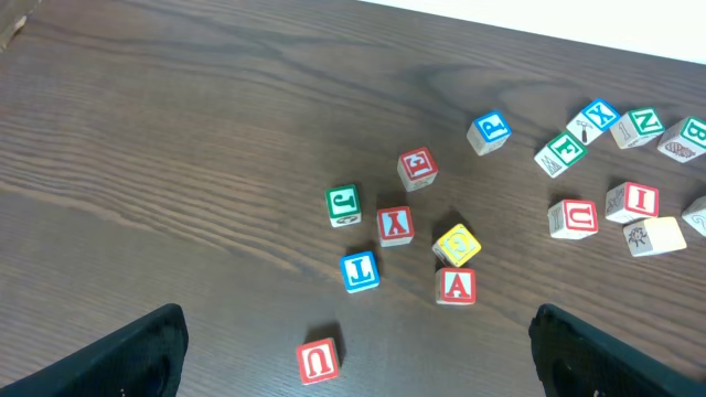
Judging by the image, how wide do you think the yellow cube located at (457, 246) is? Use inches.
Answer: That'd be about 1.4 inches.
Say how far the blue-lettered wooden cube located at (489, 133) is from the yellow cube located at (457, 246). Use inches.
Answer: Estimated: 4.8 inches.
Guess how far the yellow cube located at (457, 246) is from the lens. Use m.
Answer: Depth: 0.325 metres.
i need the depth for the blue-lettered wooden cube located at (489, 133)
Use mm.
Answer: It's roughly 361 millimetres from the lens.
